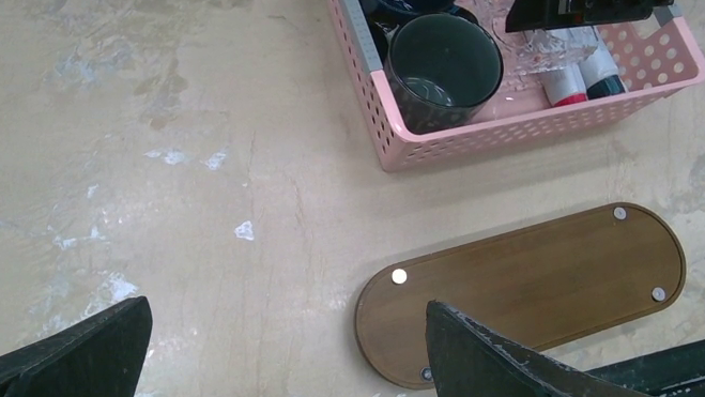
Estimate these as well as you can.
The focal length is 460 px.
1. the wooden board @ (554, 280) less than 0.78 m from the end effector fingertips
yes
